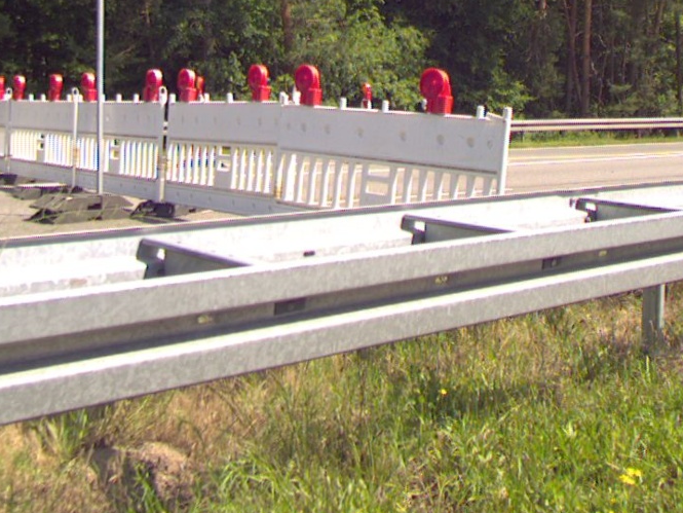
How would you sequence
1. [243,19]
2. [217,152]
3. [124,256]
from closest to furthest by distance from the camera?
1. [124,256]
2. [217,152]
3. [243,19]

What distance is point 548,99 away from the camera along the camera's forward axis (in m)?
40.8

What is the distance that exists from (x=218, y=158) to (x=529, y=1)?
33.9m

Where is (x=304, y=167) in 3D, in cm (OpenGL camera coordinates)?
(-28, 66, -776)

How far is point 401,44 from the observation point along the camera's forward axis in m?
33.8

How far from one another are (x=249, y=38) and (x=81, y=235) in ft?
75.1

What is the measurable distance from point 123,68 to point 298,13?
222 inches

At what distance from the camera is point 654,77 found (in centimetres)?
4414

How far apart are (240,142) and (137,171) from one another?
190cm

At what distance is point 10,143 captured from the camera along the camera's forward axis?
1289 cm

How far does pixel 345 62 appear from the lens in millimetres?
31484

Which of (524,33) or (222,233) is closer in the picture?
(222,233)

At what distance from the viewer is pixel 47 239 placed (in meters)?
7.61

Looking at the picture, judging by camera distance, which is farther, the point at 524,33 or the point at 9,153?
the point at 524,33

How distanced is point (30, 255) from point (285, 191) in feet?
6.58

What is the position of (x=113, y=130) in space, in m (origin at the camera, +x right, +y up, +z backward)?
(-2.37, 1.25, -10.45)

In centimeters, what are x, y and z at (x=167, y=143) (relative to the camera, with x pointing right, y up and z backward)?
(-164, 102, -949)

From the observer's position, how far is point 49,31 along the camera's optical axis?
1272 inches

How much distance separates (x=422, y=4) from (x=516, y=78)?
466cm

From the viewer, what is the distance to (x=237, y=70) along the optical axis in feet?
96.3

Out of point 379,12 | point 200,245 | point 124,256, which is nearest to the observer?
point 124,256

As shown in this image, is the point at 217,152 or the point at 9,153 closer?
the point at 217,152

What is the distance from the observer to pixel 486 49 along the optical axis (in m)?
38.4
